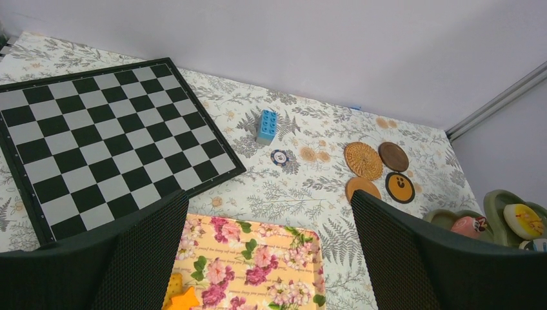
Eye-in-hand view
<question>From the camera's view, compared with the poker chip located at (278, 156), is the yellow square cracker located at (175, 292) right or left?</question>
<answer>left</answer>
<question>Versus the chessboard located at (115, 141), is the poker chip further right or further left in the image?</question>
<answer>right</answer>
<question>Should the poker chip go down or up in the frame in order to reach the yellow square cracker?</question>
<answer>down</answer>
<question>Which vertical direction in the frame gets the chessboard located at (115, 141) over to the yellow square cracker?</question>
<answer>down</answer>
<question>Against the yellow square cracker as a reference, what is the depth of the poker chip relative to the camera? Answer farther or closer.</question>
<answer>farther</answer>
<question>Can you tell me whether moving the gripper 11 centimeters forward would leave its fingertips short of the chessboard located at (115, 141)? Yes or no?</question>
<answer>yes</answer>
